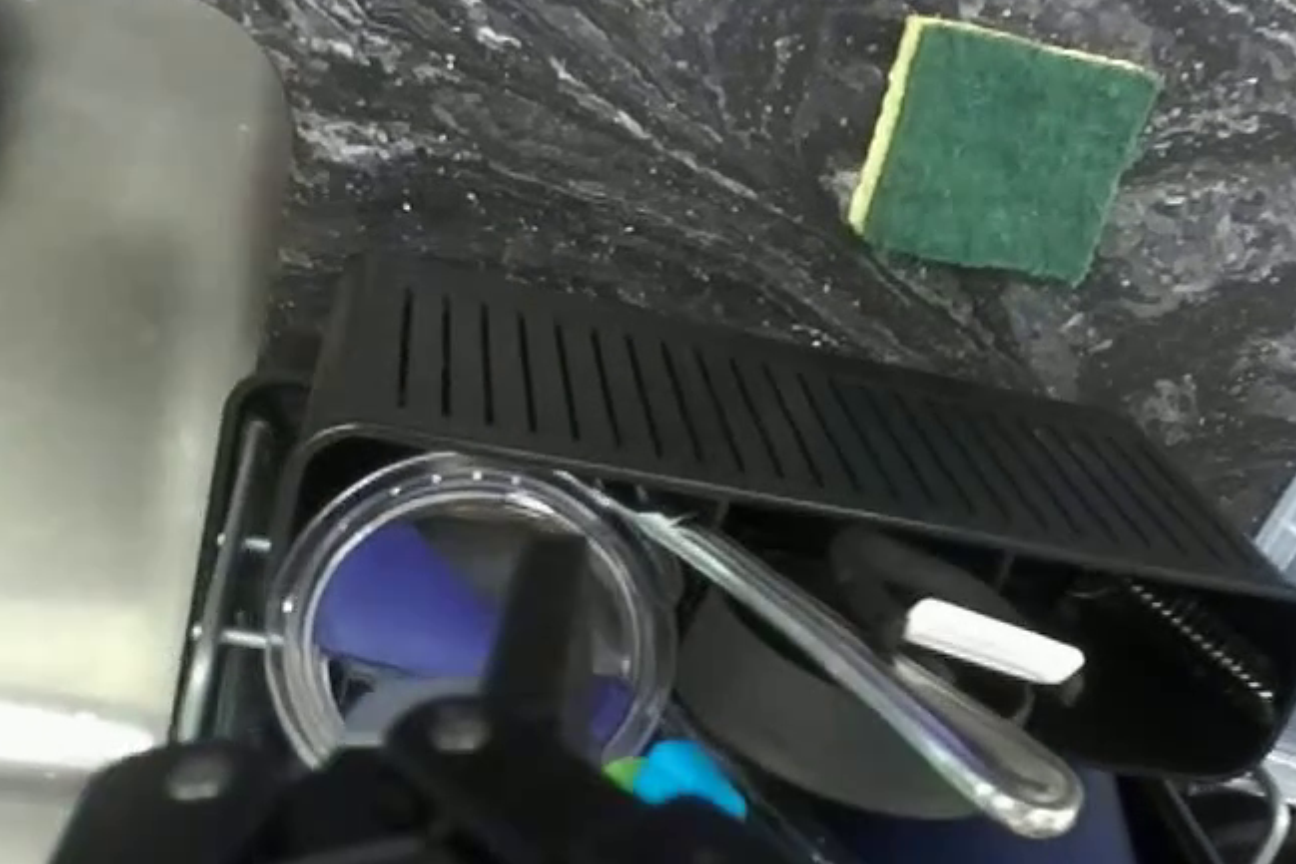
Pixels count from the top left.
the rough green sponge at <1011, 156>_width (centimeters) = 8.1
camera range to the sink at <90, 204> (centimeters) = 57.6
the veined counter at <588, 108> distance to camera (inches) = 17.5
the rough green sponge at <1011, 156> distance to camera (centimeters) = 45.4
